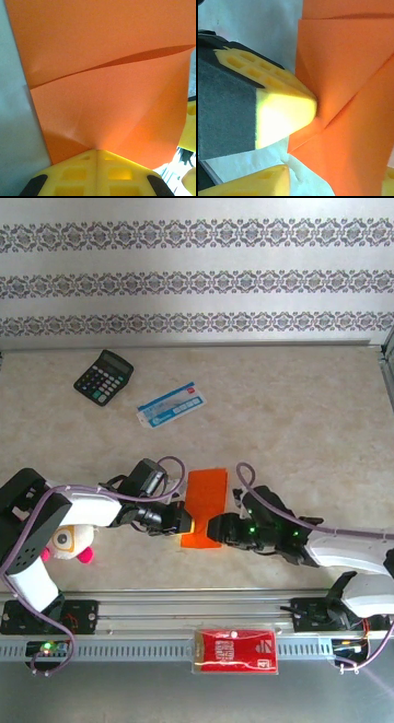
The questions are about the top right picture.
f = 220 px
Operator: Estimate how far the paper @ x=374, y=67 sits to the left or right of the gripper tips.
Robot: 21 millimetres right
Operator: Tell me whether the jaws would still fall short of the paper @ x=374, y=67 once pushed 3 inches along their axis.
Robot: no
